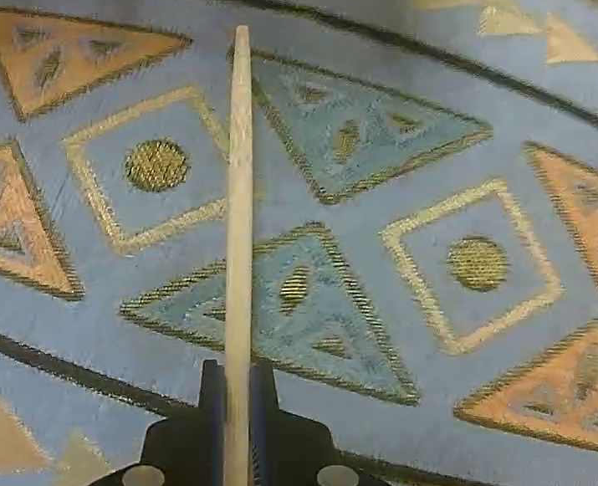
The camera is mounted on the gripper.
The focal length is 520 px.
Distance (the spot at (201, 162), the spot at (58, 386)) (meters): 0.08
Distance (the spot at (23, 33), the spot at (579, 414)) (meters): 0.24
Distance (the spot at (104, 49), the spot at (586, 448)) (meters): 0.21
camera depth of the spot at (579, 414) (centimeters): 15
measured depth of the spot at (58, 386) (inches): 5
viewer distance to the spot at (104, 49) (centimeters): 16
